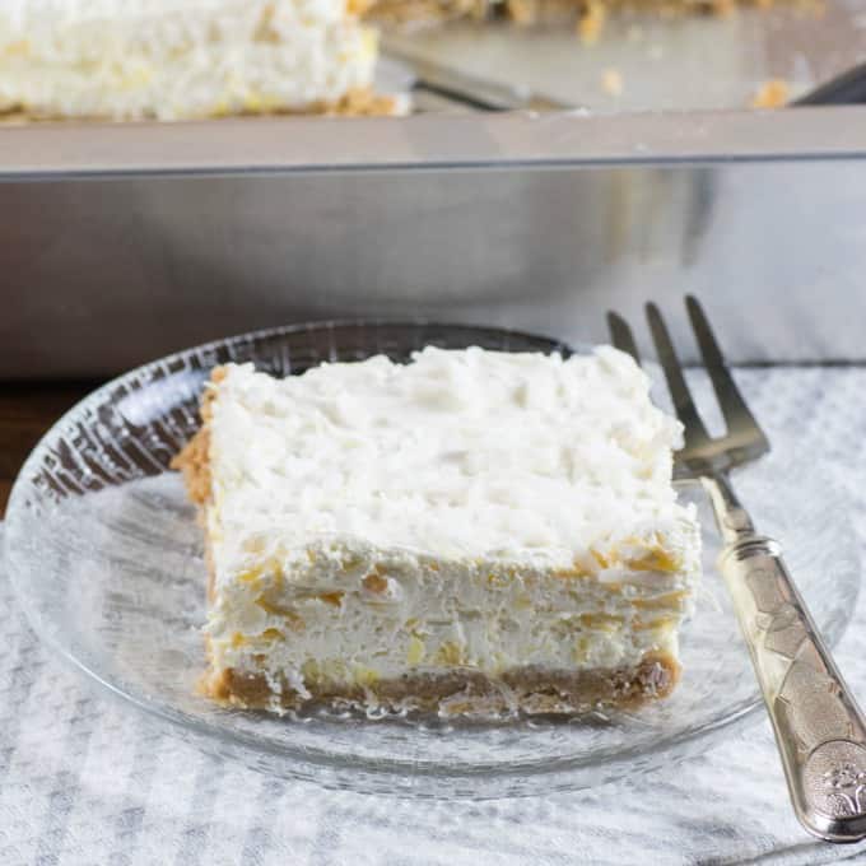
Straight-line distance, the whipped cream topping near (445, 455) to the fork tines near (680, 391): 7.6 centimetres.
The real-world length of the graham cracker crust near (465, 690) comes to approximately 7.6 centimetres.
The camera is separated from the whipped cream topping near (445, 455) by 39.1 centimetres.
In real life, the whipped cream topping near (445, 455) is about 7.8 centimetres long.
